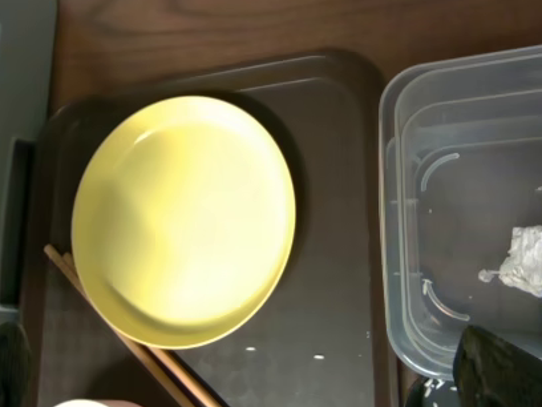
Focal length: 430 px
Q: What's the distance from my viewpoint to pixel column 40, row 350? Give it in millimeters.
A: In camera coordinates, pixel column 40, row 350 has a depth of 350 millimeters.
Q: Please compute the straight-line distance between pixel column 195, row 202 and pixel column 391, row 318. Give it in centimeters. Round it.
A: As the crow flies, pixel column 195, row 202 to pixel column 391, row 318 is 19 centimeters.
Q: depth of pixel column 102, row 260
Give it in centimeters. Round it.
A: Seen from the camera, pixel column 102, row 260 lies at a depth of 34 centimeters.
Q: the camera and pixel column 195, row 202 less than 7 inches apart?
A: No.
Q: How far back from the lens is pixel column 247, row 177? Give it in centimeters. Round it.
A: The range from the camera to pixel column 247, row 177 is 32 centimeters.
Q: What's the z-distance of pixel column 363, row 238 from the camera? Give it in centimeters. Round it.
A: Pixel column 363, row 238 has a depth from the camera of 29 centimeters.
